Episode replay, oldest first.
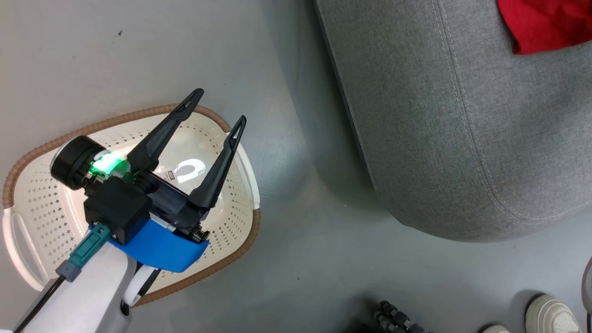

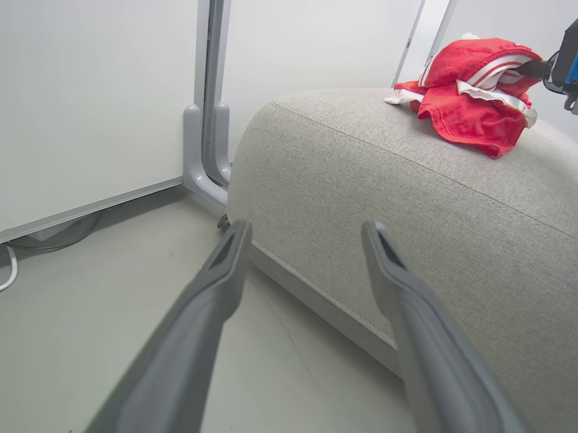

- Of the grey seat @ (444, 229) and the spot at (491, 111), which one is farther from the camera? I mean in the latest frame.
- The spot at (491, 111).
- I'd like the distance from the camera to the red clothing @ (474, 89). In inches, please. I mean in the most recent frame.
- About 12.5 inches.
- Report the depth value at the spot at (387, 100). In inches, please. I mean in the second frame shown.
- About 16.3 inches.
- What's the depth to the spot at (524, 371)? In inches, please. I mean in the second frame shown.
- About 10.5 inches.
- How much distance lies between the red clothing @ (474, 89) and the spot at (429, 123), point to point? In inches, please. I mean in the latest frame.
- About 2.4 inches.
